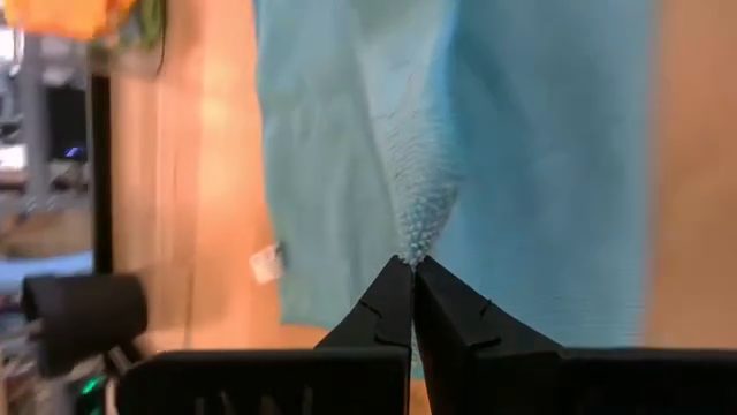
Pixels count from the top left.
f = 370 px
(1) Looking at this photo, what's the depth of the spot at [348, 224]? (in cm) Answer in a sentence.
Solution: From where the picture was taken, the spot at [348, 224] is about 22.2 cm away.
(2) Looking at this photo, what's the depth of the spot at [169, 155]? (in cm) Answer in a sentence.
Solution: From where the picture was taken, the spot at [169, 155] is about 37.1 cm away.
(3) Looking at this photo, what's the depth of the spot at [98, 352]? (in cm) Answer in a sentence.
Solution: From where the picture was taken, the spot at [98, 352] is about 42.4 cm away.
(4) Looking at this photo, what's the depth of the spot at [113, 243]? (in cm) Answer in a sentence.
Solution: From where the picture was taken, the spot at [113, 243] is about 50.8 cm away.
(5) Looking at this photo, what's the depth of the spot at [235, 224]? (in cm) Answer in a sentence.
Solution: From where the picture was taken, the spot at [235, 224] is about 30.3 cm away.
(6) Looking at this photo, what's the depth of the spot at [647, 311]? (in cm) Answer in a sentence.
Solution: From where the picture was taken, the spot at [647, 311] is about 13.2 cm away.
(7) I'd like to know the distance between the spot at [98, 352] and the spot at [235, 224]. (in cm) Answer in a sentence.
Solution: The straight-line distance between the spot at [98, 352] and the spot at [235, 224] is 28.1 cm.
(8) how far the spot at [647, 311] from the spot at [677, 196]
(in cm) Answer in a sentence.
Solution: distance from the spot at [647, 311] to the spot at [677, 196] is roughly 4.2 cm
